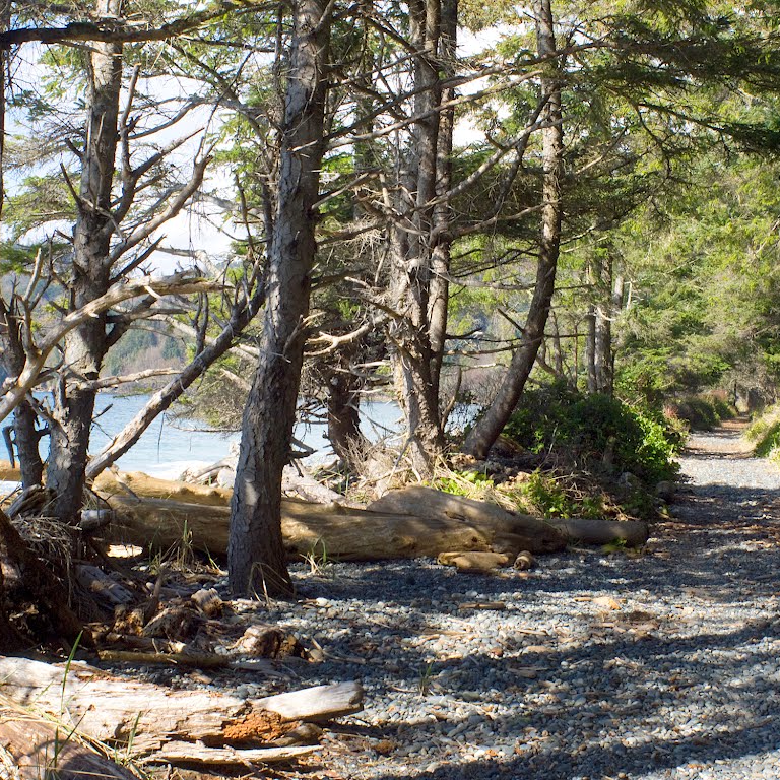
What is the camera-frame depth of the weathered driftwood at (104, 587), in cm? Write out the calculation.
Opposite edges: (75, 567), (131, 602)
Real size parallel to the image plane ≈ 41.4 cm
Size in the image = √((131 - 75)² + (602 - 567)²) = 66 px
Focal length ≈ 860 px
Depth = focal length · real size / size in the image = 860 · 41.4 / 66 = 539.5 cm
